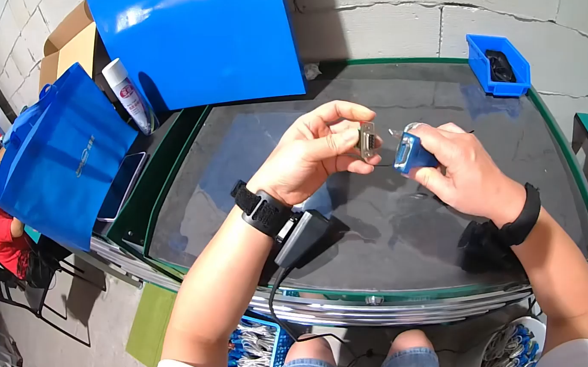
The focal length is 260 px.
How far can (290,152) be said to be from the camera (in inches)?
9.48

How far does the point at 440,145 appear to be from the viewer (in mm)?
206

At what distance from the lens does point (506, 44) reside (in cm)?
35.9

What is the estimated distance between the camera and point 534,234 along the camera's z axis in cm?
16.9

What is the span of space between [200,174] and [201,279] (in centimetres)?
22.4

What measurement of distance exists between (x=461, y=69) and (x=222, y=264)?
57.5cm

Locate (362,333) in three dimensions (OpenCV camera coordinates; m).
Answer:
(0.266, 0.627, 0.938)

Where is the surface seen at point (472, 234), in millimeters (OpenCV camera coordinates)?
(188, 60, 231)

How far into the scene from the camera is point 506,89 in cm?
34.4

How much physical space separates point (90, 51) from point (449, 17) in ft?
2.773

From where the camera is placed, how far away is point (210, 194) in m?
0.402

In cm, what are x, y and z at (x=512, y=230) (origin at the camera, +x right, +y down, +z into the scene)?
(20.3, 5.1, 18.2)

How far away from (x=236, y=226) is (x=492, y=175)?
252mm

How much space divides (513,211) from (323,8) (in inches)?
19.12

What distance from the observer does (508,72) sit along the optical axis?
0.360m

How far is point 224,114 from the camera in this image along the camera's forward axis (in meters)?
0.523

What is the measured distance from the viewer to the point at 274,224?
10.37 inches

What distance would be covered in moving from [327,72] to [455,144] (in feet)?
1.272
